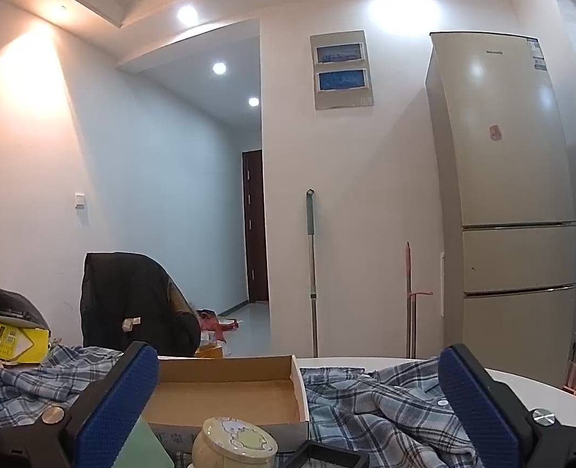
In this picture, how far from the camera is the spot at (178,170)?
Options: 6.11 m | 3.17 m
3.17 m

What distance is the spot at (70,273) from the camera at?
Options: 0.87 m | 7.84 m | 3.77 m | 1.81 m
1.81 m

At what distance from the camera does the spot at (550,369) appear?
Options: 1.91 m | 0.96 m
0.96 m

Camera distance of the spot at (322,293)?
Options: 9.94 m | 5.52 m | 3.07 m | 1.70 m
1.70 m

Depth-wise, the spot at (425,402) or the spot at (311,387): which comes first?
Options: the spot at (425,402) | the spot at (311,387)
the spot at (425,402)

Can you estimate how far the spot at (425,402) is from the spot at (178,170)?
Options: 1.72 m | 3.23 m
3.23 m

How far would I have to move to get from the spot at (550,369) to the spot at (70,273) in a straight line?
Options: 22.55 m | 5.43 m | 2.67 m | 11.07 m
2.67 m

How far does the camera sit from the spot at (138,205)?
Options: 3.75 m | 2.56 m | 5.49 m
2.56 m

